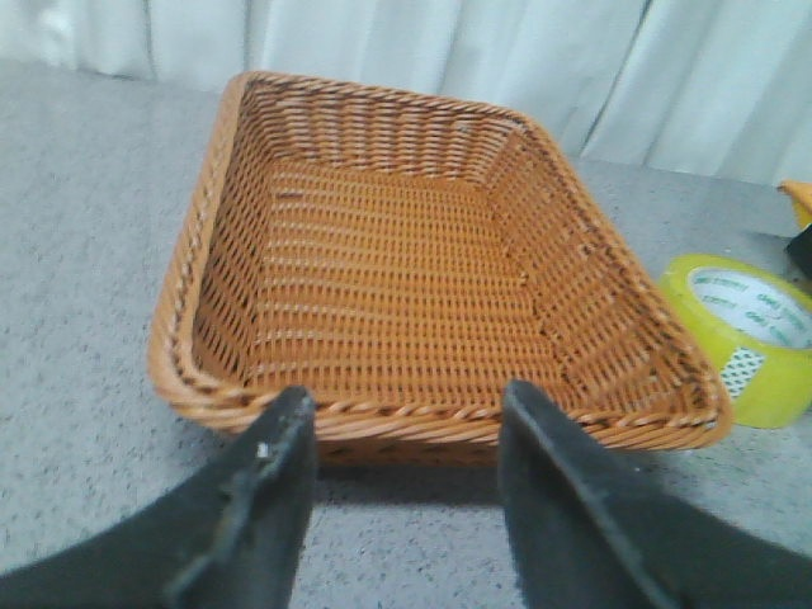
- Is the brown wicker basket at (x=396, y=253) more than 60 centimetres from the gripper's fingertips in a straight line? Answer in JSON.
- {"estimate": false}
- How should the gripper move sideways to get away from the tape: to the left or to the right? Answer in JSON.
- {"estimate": "left"}
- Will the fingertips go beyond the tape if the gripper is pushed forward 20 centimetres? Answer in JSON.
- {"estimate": false}
